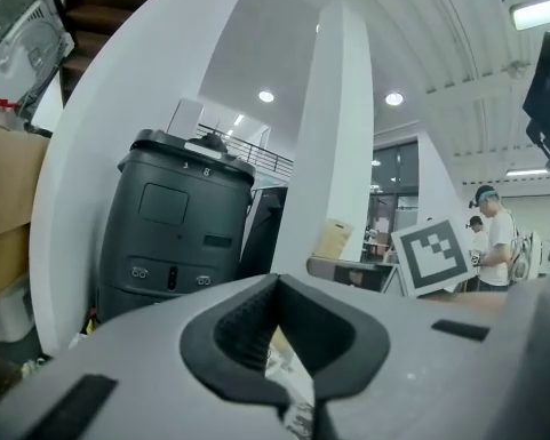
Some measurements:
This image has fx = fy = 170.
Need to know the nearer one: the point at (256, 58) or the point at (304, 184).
point at (304, 184)
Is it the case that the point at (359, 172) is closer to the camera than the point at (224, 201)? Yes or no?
yes
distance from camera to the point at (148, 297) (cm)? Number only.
52.0
